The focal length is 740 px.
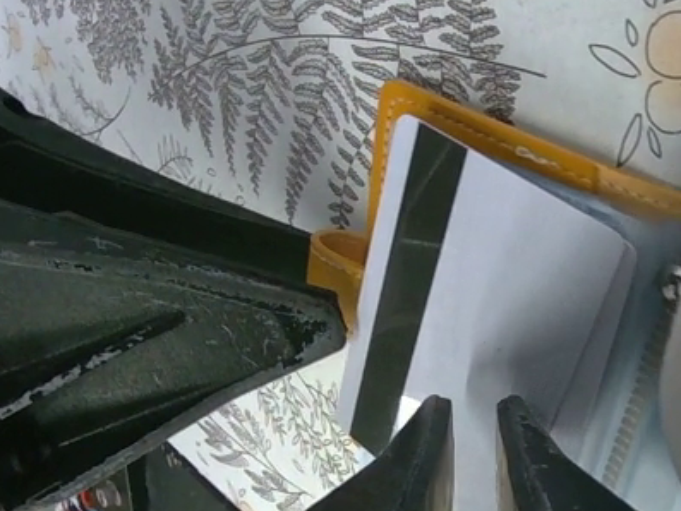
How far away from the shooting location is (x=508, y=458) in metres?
0.107

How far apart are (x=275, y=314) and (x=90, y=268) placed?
37 millimetres

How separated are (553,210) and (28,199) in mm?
120

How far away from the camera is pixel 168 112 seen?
262mm

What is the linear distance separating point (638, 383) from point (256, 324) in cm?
8.2

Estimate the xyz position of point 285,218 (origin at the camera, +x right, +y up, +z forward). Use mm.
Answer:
(-15, 10, 221)

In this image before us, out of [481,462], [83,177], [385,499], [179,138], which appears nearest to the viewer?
[385,499]

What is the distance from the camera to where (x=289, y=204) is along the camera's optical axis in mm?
218

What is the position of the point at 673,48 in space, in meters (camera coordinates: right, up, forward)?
(0.055, 0.034, 0.118)

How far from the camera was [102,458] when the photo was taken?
16.7cm

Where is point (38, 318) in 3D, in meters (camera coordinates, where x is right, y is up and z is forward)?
(-0.059, -0.013, 0.159)

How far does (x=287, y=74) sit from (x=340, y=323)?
0.236 ft

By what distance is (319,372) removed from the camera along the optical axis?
0.226 m

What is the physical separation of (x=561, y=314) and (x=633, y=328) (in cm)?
1.4

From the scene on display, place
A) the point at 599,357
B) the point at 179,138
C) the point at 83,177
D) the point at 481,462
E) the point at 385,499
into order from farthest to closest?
the point at 179,138 > the point at 83,177 > the point at 481,462 > the point at 599,357 > the point at 385,499

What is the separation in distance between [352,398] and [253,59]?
9.8 centimetres

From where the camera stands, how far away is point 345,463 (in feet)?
0.741

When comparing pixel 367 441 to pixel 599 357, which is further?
pixel 367 441

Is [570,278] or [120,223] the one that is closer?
[570,278]

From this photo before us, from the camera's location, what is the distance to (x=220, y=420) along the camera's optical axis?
0.288 meters

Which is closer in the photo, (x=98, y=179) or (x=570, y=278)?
(x=570, y=278)

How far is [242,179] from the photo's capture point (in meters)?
0.234

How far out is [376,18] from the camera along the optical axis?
6.82 inches
